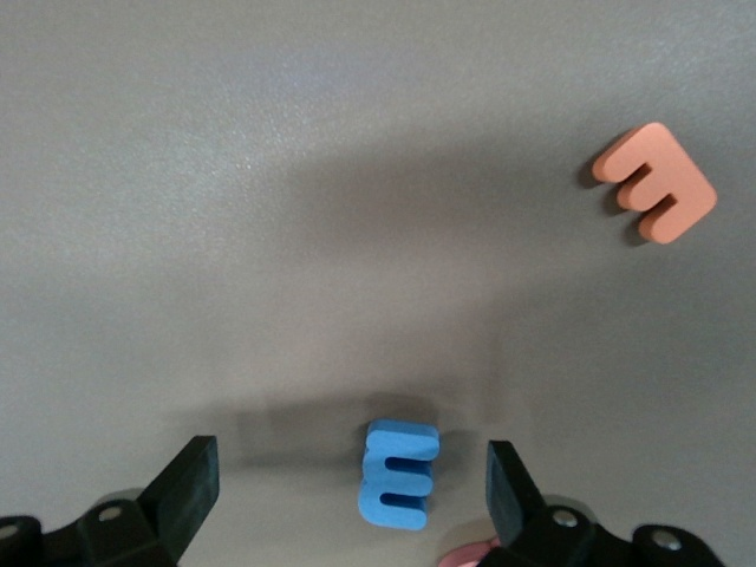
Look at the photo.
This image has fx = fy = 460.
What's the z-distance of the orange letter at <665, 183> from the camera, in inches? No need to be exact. ~5 in
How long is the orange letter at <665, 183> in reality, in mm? ~33 mm
